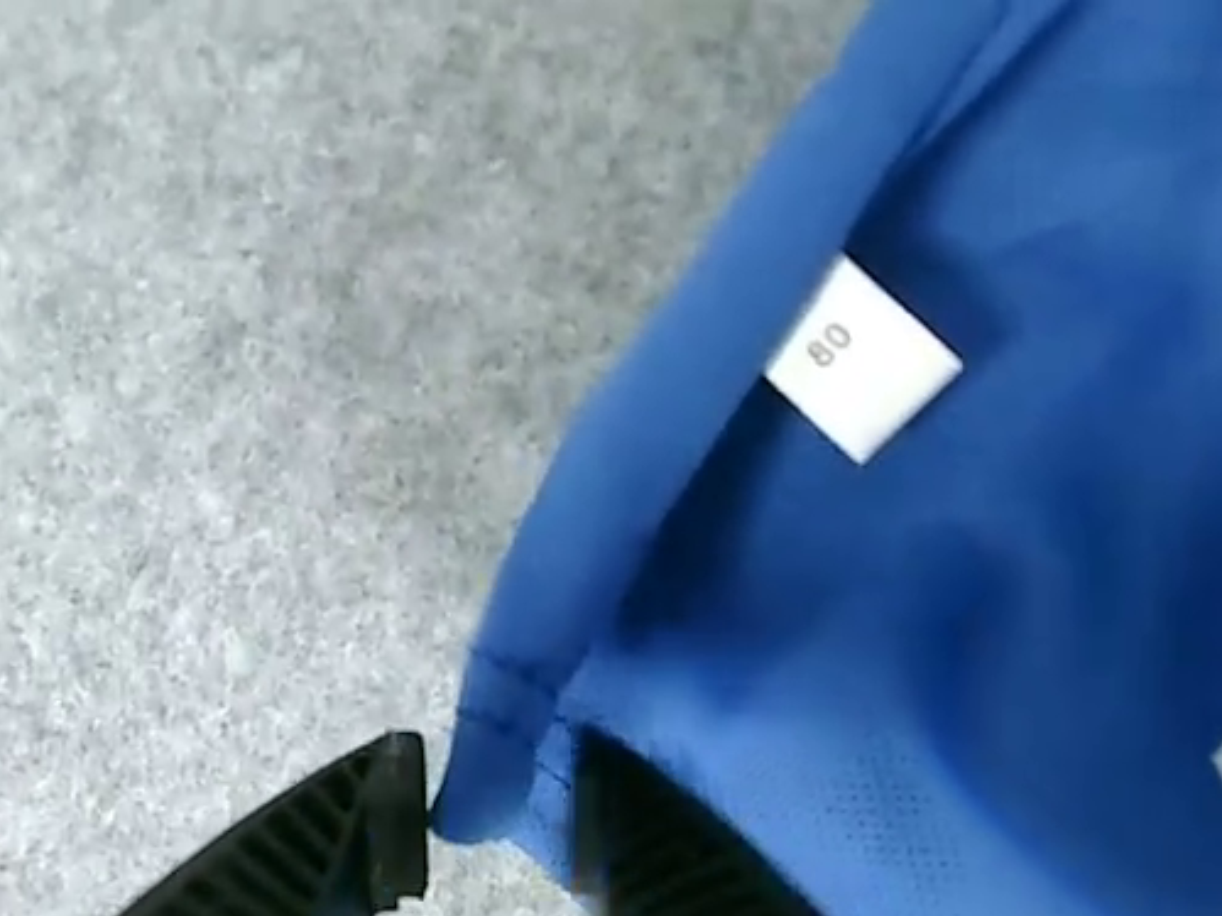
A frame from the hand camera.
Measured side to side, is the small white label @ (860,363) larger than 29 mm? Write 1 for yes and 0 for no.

0

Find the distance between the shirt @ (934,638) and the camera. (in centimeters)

It's about 12.3 cm away.

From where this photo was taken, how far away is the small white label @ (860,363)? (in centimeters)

Around 12.1 cm.

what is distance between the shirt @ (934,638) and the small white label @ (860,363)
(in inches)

I get 1.2 in.

